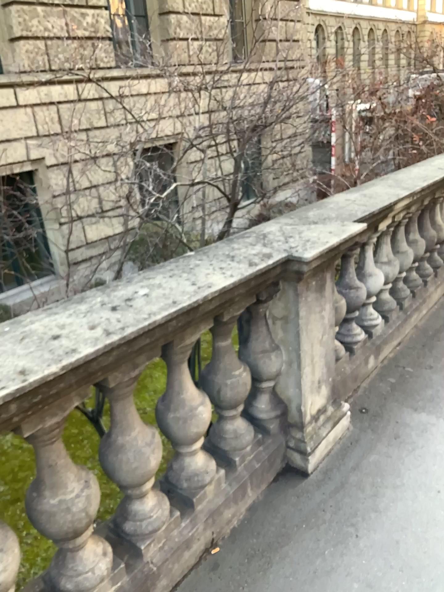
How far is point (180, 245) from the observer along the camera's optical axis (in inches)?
96.3

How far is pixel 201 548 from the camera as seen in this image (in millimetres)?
1814

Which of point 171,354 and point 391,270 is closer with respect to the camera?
point 171,354

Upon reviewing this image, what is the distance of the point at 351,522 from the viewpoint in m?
1.94

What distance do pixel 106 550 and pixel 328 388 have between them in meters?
1.25

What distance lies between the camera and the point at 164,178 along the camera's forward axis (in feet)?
7.27

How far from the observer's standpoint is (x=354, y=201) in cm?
255

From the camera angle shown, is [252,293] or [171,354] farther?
[252,293]

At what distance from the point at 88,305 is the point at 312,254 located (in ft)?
2.84

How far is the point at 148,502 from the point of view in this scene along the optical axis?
1.63 metres

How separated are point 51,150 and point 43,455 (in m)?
1.50

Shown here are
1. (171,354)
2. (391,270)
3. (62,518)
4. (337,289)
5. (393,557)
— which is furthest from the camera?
(391,270)

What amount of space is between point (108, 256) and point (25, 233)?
0.46 metres

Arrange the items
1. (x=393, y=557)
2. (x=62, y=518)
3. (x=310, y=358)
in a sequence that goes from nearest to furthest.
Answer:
(x=62, y=518)
(x=393, y=557)
(x=310, y=358)

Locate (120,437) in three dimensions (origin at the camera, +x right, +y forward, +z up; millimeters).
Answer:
(-309, 1522, -452)

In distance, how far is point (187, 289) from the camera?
4.86 ft

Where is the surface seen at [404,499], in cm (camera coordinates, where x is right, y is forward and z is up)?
(75, 204, -86)

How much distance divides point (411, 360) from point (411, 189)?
3.57 ft

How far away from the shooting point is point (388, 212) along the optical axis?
2.37m

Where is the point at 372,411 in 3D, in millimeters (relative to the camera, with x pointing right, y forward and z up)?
(798, 2617, -644)

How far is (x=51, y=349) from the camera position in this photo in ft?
3.74

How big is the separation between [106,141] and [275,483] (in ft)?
5.69

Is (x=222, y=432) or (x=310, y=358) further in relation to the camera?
(x=310, y=358)
